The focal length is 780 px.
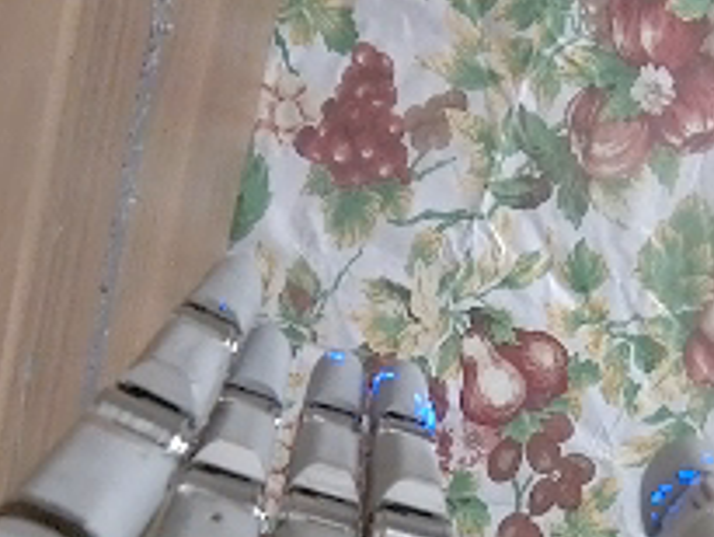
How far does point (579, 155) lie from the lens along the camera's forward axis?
582mm

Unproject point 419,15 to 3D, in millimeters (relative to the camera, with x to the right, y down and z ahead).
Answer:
(47, -156, 581)

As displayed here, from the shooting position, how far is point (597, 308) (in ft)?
1.93

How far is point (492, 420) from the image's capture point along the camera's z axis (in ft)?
1.95

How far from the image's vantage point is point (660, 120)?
580mm

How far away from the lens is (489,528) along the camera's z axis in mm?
600

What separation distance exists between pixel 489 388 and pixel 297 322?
0.15 metres

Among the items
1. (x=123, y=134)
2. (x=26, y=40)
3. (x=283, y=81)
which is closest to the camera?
(x=26, y=40)

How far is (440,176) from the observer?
58.5cm

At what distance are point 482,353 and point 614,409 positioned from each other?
0.376ft

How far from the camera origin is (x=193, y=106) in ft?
1.34

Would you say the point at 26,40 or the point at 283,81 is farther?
the point at 283,81

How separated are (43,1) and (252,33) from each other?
0.29 meters

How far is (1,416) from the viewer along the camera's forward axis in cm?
24.8

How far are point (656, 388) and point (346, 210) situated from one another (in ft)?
0.89

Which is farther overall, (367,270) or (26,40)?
(367,270)

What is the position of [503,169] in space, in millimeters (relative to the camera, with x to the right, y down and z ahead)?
(109, -63, 584)

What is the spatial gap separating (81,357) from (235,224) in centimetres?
28.4

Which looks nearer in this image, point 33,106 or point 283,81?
point 33,106

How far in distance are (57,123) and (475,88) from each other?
1.251 feet

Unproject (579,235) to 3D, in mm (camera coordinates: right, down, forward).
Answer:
(169, -20, 585)

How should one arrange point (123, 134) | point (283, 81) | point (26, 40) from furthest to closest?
point (283, 81) > point (123, 134) > point (26, 40)

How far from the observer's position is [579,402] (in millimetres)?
592
